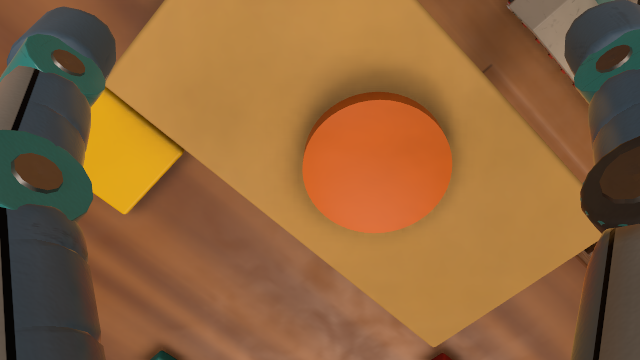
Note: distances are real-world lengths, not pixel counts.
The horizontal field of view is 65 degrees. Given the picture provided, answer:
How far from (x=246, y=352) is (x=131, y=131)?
6.05 inches

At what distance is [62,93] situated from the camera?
0.08 meters

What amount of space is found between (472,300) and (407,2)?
12.1 cm

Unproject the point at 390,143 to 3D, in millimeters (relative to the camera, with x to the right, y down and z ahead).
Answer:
(23, -12, 161)

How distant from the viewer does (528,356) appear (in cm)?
30.0

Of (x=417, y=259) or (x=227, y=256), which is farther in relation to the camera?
(x=227, y=256)

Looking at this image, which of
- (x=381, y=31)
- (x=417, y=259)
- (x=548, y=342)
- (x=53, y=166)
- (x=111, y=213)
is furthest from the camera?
(x=548, y=342)

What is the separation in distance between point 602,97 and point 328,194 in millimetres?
105

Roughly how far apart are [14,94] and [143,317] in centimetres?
24.9

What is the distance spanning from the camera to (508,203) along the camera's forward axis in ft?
0.60

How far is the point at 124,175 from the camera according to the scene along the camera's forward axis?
0.788ft

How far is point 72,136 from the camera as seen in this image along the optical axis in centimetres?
7.2

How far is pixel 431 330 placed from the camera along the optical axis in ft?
0.70

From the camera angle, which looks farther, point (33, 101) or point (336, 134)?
point (336, 134)

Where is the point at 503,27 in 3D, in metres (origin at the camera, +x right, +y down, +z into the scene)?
(0.355, -0.295, 0.969)

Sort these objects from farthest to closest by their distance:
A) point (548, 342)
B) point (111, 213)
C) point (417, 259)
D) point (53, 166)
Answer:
point (548, 342), point (111, 213), point (417, 259), point (53, 166)

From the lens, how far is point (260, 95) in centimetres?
16.5

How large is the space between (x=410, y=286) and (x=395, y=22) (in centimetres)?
10.4

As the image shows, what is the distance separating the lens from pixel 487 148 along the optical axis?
17.2cm

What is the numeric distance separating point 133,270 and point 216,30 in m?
0.17

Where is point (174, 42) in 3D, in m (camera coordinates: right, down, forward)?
(-0.046, -0.043, 0.158)

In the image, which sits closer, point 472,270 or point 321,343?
point 472,270

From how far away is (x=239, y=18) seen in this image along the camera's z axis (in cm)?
15.4
